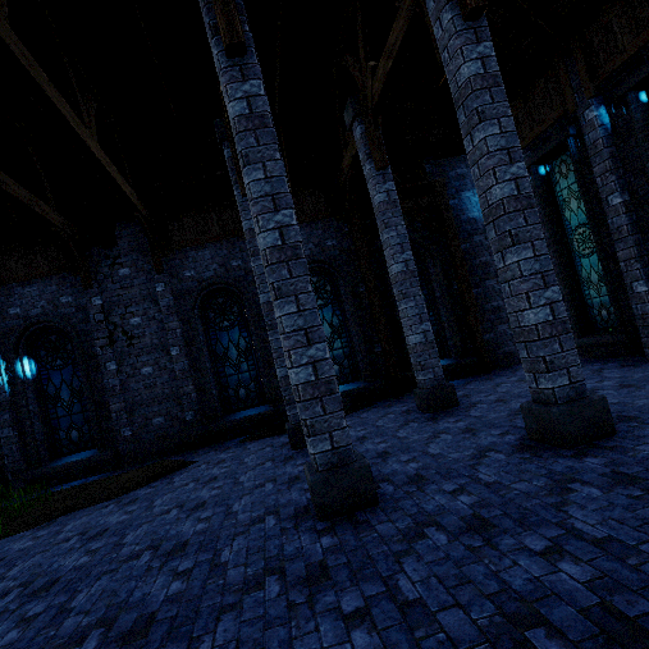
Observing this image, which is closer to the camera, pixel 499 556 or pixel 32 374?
pixel 499 556

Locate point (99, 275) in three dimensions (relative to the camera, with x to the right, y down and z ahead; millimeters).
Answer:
(-6638, -1419, 11829)

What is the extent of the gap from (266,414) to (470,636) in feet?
31.9

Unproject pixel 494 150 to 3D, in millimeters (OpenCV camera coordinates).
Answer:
(2137, -2191, 5353)

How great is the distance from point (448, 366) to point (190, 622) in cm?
1075

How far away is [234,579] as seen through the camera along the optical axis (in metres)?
3.65

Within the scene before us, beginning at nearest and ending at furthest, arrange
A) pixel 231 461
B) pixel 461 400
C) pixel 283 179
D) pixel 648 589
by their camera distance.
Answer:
pixel 648 589, pixel 283 179, pixel 231 461, pixel 461 400

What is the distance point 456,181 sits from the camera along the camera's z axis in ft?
45.2

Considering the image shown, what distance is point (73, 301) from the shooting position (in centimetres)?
1165

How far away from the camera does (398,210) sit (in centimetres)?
938

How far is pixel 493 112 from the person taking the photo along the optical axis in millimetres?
5403

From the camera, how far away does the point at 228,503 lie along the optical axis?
5911mm

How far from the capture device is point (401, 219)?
9366 millimetres

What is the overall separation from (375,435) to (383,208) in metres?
4.98

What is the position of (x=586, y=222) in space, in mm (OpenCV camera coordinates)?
(6513, -2534, 10588)

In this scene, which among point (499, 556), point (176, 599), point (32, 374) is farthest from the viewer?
point (32, 374)

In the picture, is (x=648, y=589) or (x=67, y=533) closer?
(x=648, y=589)

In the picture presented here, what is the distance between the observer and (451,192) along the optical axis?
13699 millimetres

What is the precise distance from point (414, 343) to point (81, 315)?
9415 millimetres

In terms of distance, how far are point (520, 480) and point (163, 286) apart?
10.6 metres

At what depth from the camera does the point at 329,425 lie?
184 inches

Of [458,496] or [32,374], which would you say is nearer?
[458,496]

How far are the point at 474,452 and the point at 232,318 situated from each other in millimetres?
8774
